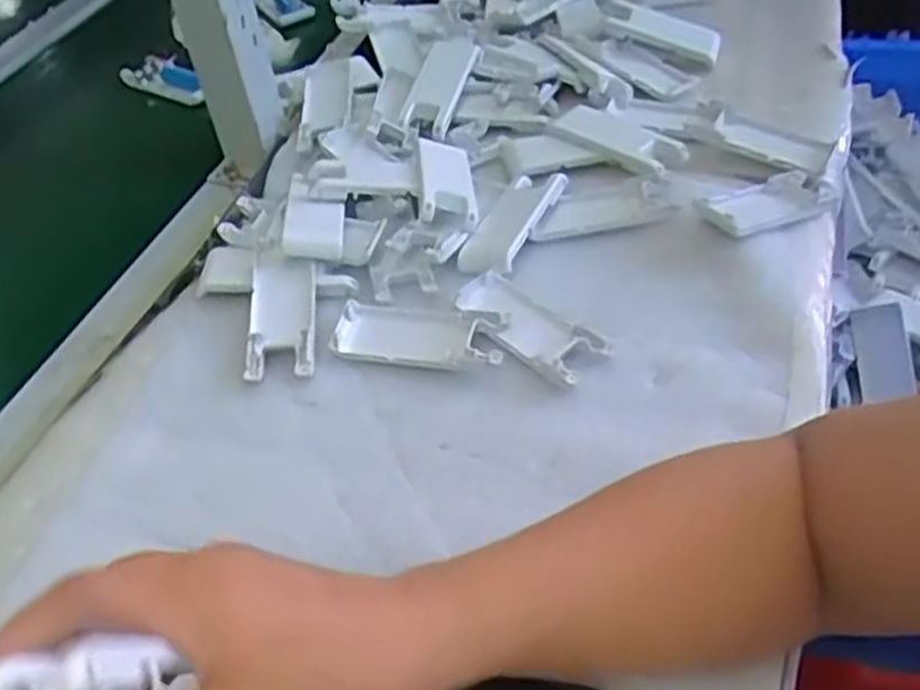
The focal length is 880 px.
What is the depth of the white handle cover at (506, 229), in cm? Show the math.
Opposite edges: (459, 270), (566, 176)
Physical size ≈ 9.5 cm
Apparent size = √((566 - 459)² + (270 - 176)²) = 142 px
Depth = focal length · physical size / apparent size = 880 · 9.5 / 142 = 58.9 cm
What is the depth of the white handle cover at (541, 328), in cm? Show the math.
Opposite edges: (476, 277), (605, 355)
Physical size ≈ 9.0 cm
Apparent size = √((605 - 476)² + (355 - 277)²) = 151 px
Depth = focal length · physical size / apparent size = 880 · 9.0 / 151 = 52.5 cm
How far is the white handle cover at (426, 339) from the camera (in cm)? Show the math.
Opposite edges: (332, 334), (502, 352)
Physical size ≈ 10.1 cm
Apparent size = √((502 - 332)² + (352 - 334)²) = 171 px
Depth = focal length · physical size / apparent size = 880 · 10.1 / 171 = 52.0 cm
